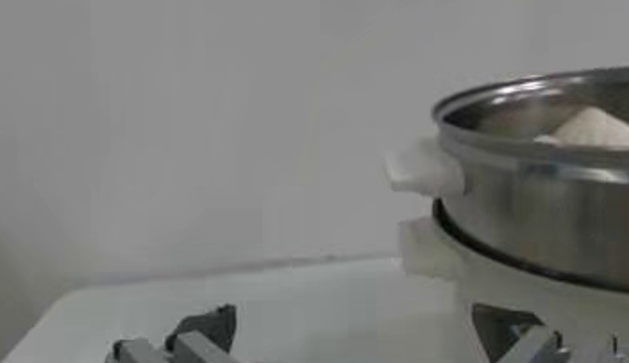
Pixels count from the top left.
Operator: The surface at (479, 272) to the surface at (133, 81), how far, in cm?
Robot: 47.2 cm
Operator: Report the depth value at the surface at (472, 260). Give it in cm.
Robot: 35.4 cm
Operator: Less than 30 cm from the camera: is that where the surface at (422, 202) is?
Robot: no
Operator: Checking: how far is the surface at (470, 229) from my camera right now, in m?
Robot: 0.360 m
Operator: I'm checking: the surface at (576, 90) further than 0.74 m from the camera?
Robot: no
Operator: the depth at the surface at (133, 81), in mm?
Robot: 669 mm
